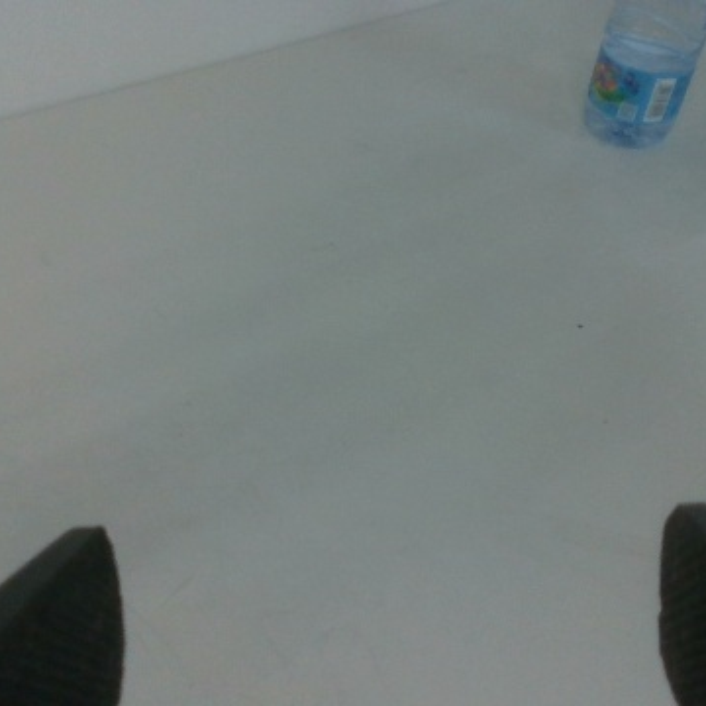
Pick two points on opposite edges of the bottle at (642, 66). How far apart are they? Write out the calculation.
True size ~ 6.0 cm
Edges: (600, 55), (689, 79)
Size in pixels = sqrt((689 - 600)**2 + (79 - 55)**2) = 92 px
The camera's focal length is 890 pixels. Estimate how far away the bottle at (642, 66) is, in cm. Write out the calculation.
Distance from the camera = focal length * true size / size in pixels = 890 * 6.0 / 92 = 58.0 cm
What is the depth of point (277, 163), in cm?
63.5
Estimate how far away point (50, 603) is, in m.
0.10
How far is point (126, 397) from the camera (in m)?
0.47
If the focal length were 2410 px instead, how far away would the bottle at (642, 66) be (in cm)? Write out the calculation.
Distance from the camera = focal length * true size / size in pixels = 2410 * 6.0 / 92 = 157.2 cm
